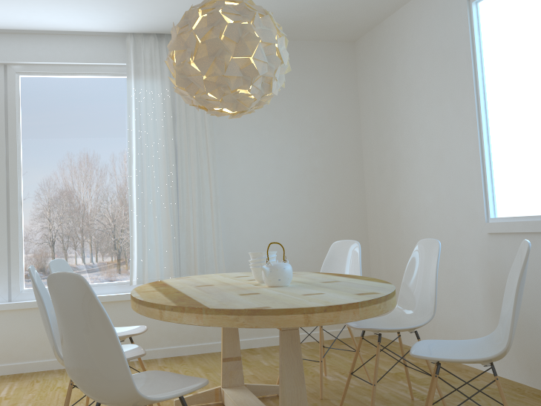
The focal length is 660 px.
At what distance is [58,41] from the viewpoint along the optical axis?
539 cm

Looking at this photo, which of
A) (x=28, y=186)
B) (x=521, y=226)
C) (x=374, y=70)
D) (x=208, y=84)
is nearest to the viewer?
(x=208, y=84)

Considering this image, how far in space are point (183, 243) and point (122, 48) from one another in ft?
5.68

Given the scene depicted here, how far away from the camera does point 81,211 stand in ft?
17.9

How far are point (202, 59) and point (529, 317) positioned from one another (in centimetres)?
239

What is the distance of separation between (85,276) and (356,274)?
7.86 feet

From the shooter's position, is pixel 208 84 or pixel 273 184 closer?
pixel 208 84

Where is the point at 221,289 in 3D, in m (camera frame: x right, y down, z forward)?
(-0.24, 0.41, 3.20)

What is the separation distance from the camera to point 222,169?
18.7 ft

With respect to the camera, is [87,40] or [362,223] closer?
[87,40]

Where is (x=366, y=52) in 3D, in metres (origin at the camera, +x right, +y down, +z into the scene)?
(0.87, -1.36, 5.85)

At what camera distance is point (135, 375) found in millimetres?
2556

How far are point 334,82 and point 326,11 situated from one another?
0.95 m

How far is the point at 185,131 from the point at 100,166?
771mm

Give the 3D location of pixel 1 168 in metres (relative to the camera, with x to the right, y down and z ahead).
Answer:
(-2.15, -0.28, 5.28)

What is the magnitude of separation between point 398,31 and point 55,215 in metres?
3.17

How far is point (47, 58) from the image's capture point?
17.6ft

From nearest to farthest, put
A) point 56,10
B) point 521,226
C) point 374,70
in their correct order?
point 521,226, point 56,10, point 374,70

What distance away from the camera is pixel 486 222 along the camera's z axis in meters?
4.13

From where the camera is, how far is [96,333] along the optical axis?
2.13 m

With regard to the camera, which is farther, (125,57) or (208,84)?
(125,57)

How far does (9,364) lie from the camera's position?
203 inches

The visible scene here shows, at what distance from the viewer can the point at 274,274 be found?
3111 mm
